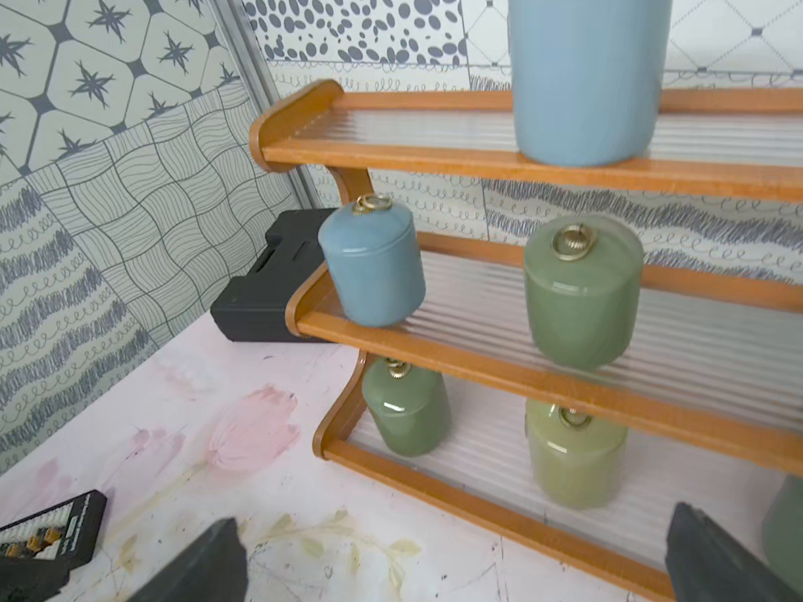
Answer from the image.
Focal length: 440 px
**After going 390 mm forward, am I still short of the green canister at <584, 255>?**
no

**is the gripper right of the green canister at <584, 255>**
no

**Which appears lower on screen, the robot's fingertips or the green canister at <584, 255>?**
the robot's fingertips

